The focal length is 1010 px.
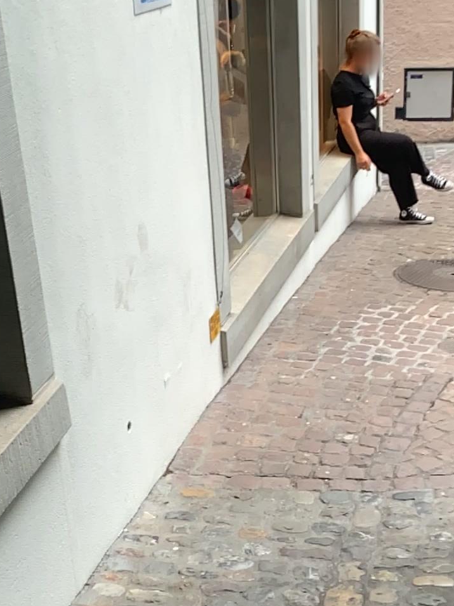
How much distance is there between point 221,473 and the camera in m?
3.57

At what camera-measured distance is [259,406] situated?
163 inches

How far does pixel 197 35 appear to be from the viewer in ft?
12.8

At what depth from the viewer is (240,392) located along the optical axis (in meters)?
4.29

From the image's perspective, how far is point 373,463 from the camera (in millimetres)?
3595

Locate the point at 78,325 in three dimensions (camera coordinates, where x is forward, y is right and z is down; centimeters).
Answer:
(279, -41, 6)

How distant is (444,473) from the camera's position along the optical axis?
11.4ft

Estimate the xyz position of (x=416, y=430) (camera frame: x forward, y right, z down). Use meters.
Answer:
(3.84, 0.73, 0.49)

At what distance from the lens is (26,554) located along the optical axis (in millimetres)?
2491

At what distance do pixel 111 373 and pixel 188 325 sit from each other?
877 millimetres

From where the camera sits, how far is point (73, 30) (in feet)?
8.97

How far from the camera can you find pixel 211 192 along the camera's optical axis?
415 cm

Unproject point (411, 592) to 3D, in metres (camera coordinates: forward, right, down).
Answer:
(2.79, 0.52, 0.82)
